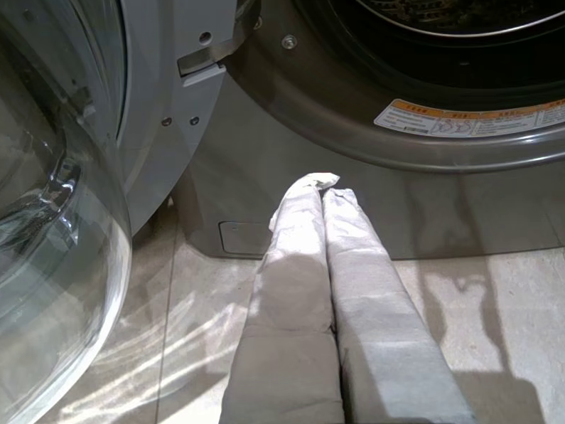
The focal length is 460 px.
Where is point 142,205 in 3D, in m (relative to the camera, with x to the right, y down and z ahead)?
(-0.114, -0.005, 0.374)

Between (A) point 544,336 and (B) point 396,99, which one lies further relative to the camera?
(A) point 544,336

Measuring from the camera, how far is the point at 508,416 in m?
0.68

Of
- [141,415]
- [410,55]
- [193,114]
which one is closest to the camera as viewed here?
[193,114]

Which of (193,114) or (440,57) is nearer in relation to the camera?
(193,114)

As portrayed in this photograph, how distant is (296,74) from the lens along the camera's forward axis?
0.44 metres

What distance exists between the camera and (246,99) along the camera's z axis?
413mm

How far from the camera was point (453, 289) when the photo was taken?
0.77m

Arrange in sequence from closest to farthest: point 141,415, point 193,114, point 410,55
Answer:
point 193,114 → point 410,55 → point 141,415

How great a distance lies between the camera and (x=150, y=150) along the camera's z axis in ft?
1.08

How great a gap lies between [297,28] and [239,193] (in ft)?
0.76

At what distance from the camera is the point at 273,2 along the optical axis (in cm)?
37.1

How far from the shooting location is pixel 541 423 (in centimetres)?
67.6

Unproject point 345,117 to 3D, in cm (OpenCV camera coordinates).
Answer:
(6.4, -9.9, 48.8)

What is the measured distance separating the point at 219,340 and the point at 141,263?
0.601ft

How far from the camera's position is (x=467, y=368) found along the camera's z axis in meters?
0.71

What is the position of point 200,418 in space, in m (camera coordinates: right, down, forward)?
(-0.119, 0.297, 0.655)

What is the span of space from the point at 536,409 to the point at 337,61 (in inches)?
23.68

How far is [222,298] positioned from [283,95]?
0.40m

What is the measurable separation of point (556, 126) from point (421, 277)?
0.34 m

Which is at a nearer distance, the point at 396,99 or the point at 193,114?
the point at 193,114

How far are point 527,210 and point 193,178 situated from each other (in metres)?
0.45

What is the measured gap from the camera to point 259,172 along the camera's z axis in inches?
20.68
